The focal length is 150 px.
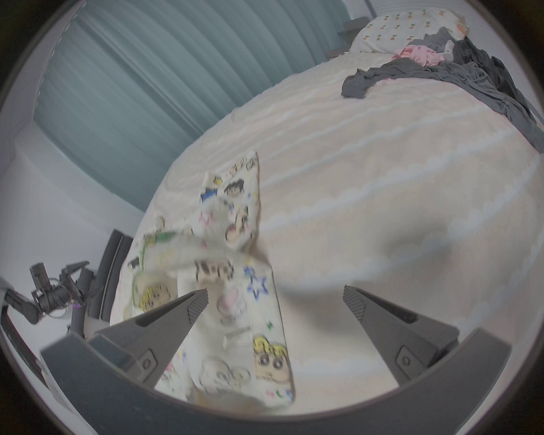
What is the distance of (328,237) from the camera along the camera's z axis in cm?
13.5

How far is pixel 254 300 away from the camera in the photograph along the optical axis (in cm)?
14.0

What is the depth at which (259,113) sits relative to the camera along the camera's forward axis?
465 millimetres

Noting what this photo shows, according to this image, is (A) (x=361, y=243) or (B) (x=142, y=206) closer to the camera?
(A) (x=361, y=243)

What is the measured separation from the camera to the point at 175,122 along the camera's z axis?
1.057 m

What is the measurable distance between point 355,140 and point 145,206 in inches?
102.61

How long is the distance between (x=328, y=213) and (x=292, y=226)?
1.65 inches

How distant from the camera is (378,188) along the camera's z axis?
0.425 ft

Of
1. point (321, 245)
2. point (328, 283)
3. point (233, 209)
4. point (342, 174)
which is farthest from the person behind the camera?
point (233, 209)

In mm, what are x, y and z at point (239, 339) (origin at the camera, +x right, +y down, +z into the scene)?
(-33, 126, 123)

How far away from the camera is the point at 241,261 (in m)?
0.142

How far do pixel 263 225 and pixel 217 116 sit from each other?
1387 millimetres

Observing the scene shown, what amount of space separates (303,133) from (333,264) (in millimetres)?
240

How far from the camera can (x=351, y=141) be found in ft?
0.590

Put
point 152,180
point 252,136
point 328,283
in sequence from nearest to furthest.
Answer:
point 328,283 → point 252,136 → point 152,180

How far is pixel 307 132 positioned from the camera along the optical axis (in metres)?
0.248

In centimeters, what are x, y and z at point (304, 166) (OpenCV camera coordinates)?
(4.8, -7.3, 20.2)

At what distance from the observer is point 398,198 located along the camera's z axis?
0.372 ft

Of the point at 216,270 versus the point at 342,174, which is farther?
the point at 342,174

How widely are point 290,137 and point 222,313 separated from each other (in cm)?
30.8

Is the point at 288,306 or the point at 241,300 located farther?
the point at 241,300

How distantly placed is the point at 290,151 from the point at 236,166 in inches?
5.34

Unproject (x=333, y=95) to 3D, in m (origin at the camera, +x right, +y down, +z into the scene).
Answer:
(0.153, -0.301, 0.279)
